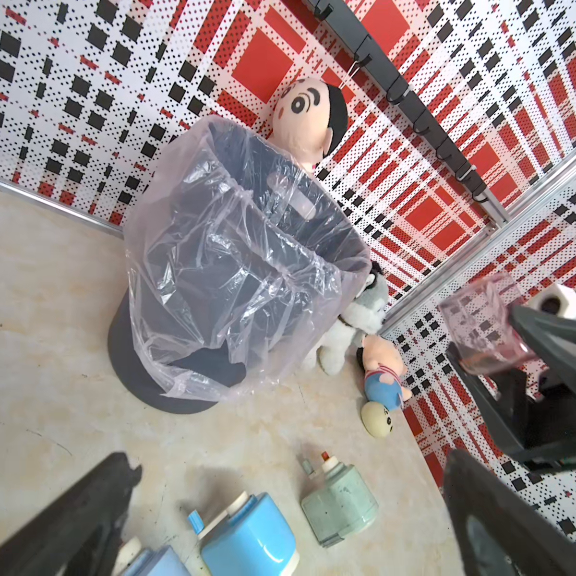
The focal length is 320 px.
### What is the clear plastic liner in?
The dark grey bin

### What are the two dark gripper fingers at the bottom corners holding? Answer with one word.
Nothing

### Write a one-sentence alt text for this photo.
A lined dark grey bin stands on a pale surface near soft toys and small colourful containers, in front of red, black and white patterned panels.

### If the gripper moves 300mm in the direction it points, is it still short of the spot located at (x=478, y=324), or not?
No.

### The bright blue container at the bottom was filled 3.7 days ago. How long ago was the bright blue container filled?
3.7 days ago

### Determine the left-right offset of the spot located at (x=478, y=324) from the fingertips. (in mm)
138mm to the right.

